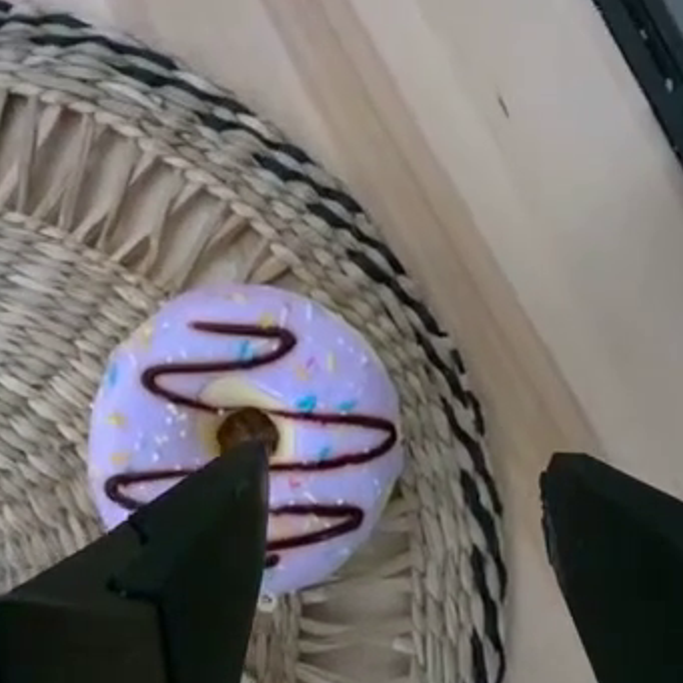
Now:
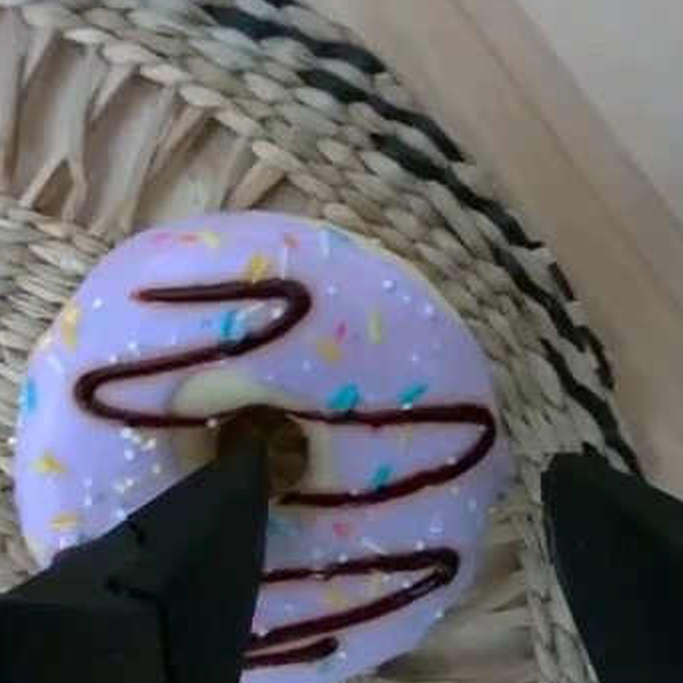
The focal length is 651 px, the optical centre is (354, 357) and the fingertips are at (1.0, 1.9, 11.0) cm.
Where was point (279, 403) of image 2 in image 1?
[266, 404]
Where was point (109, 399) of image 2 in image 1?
[163, 384]
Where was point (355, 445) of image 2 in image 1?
[309, 434]
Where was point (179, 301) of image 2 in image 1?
[216, 331]
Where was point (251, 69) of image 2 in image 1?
[277, 198]
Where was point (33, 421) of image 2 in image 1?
[110, 391]
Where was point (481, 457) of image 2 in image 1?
[385, 452]
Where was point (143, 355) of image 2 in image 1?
[188, 360]
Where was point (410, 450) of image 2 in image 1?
[342, 440]
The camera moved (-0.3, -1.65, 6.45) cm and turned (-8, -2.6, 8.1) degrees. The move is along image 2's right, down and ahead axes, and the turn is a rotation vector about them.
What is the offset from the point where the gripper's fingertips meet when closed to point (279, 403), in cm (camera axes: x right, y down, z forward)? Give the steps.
Same point in image 1: (266, 404)
Lens distortion: small
With the camera's turn undone = (266, 404) rotated by (8, 2.6, -8.1) degrees = (297, 323)
Shift in y = 323 - 403 = -80 px
Pixels from centre = 323 - 357 = -34 px
Depth = (focal length · move down - pixels from centre · move ahead) / shift = (651 · (-1.65) - (-34) · 6.45) / (-80) = (-1074.15 - (-219.3)) / (-80) = -854.85 / (-80) = 10.7 cm
Right of the camera = (x - centre x) · depth / focal length = (279 - 354) · 10.7 / 651 = -1.2 cm
Down from the camera = (y - centre y) · depth / focal length = (403 - 357) · 10.7 / 651 = 0.8 cm
Offset = (right, down, depth) - fingertips = (-1.2, 0.8, 10.7) - (1.0, 1.9, 11.0) = (-2.2, -1.1, -0.3) cm
Between the fingers? maybe
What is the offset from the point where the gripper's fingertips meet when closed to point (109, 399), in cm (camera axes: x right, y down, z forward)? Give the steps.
Same point in image 1: (163, 384)
Lens distortion: small
With the camera's turn undone = (163, 384) rotated by (8, 2.6, -8.1) degrees = (194, 318)
Shift in x = 194 - 109 = 85 px
Pixels from centre = 194 - 354 = -160 px
Depth = (focal length · move right - pixels from centre · move ahead) / shift = (651 · (-0.3) - (-160) · 6.45) / 85 = (-195.3 - (-1032)) / 85 = 836.7 / 85 = 9.8 cm
Right of the camera = (x - centre x) · depth / focal length = (109 - 354) · 9.8 / 651 = -3.7 cm
Down from the camera = (y - centre y) · depth / focal length = (399 - 357) · 9.8 / 651 = 0.6 cm
Offset = (right, down, depth) - fingertips = (-3.7, 0.6, 9.8) - (1.0, 1.9, 11.0) = (-4.7, -1.3, -1.2) cm
Between the fingers? maybe
